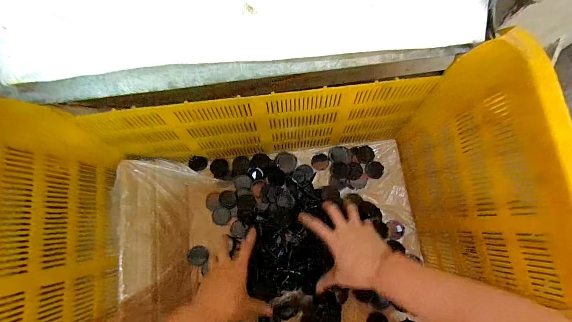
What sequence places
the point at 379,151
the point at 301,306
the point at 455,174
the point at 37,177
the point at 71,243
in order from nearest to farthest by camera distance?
the point at 37,177 < the point at 71,243 < the point at 455,174 < the point at 301,306 < the point at 379,151

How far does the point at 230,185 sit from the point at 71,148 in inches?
9.83

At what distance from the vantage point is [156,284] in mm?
449

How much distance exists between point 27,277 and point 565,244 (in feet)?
1.872

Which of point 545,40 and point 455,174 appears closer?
point 455,174

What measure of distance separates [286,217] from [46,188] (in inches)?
13.79

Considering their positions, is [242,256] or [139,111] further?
[242,256]

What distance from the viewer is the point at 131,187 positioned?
458 millimetres

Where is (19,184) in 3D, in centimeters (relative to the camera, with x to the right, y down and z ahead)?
(-30.5, 2.7, 31.6)

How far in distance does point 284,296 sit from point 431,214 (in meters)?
0.289

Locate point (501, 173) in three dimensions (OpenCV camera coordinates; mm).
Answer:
(260, 15, 334)

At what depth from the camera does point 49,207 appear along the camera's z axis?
0.348 metres

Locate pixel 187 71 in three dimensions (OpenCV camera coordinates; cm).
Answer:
(-12.1, -10.9, 33.9)

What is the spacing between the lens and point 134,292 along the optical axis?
0.427 metres

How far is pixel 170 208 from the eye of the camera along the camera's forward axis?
491 mm

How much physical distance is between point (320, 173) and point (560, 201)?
0.337m

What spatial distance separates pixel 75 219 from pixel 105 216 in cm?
5.0

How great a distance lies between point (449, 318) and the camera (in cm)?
27.1

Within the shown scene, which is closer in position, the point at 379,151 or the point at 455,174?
the point at 455,174

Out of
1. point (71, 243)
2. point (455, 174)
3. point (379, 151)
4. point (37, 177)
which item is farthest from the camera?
point (379, 151)

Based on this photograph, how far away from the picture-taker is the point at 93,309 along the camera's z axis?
0.392m

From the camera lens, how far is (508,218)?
1.081 feet

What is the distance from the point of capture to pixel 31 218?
0.324m
